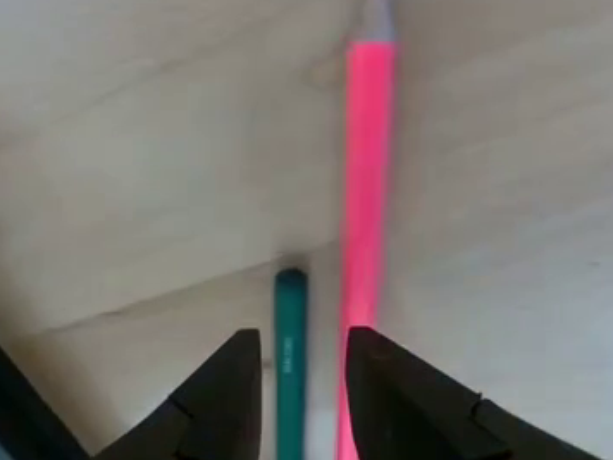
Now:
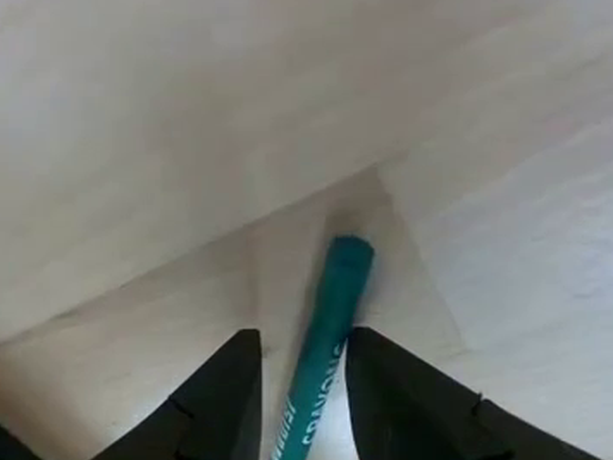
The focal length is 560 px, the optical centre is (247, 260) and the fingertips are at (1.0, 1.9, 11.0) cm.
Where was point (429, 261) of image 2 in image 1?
[407, 302]
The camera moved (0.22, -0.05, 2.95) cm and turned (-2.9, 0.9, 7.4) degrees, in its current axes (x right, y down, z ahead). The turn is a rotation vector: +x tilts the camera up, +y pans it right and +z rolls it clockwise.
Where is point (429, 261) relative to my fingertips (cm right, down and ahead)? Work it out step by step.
In image 1: (407, 302)
Lens distortion: small
Corrected for the turn = (407, 302) rotated by (2.9, -0.9, -7.4) degrees = (400, 253)
Parallax in x = 400 - 429 = -29 px
Pixels from centre = 400 - 247 = 153 px
Depth = (focal length * move right - pixels from centre * move ahead) / parallax = (560 * 0.22 - 153 * 2.95) / (-29) = (123.2 - 451.35) / (-29) = -328.15 / (-29) = 11.3 cm
Right of the camera = (x - centre x) * depth / focal length = (429 - 247) * 11.3 / 560 = 3.7 cm
Down from the camera = (y - centre y) * depth / focal length = (261 - 260) * 11.3 / 560 = 0.0 cm
Offset = (right, down, depth) - fingertips = (3.7, 0.0, 11.3) - (1.0, 1.9, 11.0) = (2.7, -1.9, 0.3) cm
If I closed now, would that point be between the fingertips? maybe
